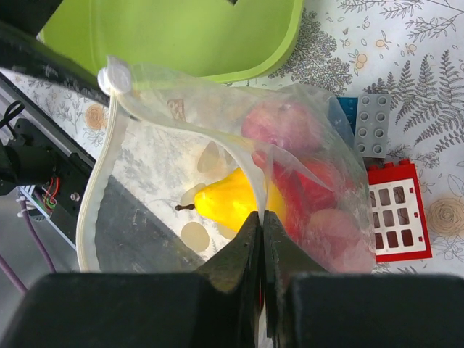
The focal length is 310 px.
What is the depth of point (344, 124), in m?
0.325
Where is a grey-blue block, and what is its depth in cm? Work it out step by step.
Position in the image: (373, 103)
Opposite edges: (369, 156), (374, 94)
Size in pixels = sqrt((374 - 369)^2 + (156 - 94)^2) = 62 px
Actual size: about 6.3 cm
Distance = focal length * actual size / size in pixels = 310 * 6.3 / 62 = 31.5 cm
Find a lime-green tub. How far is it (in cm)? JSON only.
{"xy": [224, 41], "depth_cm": 40.5}
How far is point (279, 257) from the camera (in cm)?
8.7
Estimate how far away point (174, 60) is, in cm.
43.2
